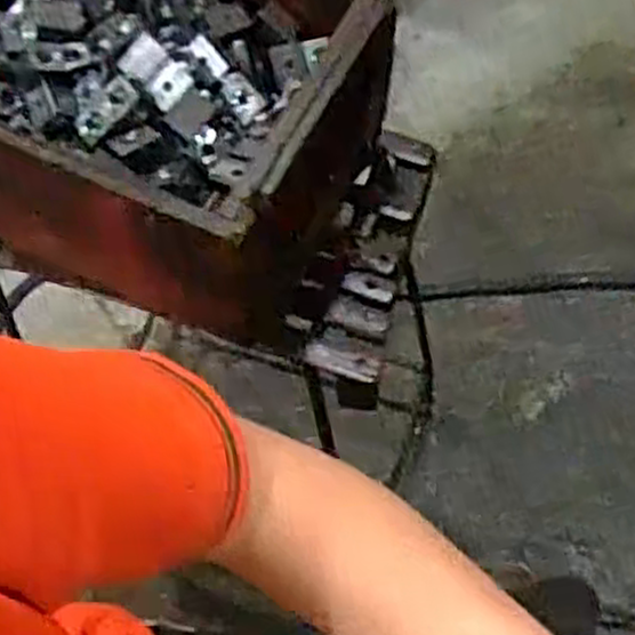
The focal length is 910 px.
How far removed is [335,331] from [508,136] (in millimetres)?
1095

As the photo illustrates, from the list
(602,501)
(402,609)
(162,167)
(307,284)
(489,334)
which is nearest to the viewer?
(402,609)

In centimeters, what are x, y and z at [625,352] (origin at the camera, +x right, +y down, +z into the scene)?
(48.4, 5.6, 144.8)

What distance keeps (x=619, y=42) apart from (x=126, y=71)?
1308 millimetres

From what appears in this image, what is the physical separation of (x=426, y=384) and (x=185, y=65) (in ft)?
2.689

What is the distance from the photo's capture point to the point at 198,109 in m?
0.650

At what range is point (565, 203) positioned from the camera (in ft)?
5.351

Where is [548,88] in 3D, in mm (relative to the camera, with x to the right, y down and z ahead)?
(411, -406, 1661)

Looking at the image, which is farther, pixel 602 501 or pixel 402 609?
pixel 602 501

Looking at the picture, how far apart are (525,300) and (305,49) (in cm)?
91.8

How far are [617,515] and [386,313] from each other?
2.547ft

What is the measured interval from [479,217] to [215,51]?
42.24 inches

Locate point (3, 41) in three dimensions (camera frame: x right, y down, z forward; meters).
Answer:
(-0.229, -0.201, 0.675)

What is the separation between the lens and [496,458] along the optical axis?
130.9 cm

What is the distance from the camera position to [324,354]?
0.708m

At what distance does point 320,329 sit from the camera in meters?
0.721

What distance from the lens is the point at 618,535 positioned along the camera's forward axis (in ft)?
4.381

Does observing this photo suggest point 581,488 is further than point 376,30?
Yes

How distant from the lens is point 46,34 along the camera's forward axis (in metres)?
0.658

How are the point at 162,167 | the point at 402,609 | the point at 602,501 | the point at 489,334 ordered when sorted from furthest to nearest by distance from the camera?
1. the point at 489,334
2. the point at 602,501
3. the point at 162,167
4. the point at 402,609

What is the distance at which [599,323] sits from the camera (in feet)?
4.891

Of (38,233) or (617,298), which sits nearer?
(38,233)

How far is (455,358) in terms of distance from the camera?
1.498m
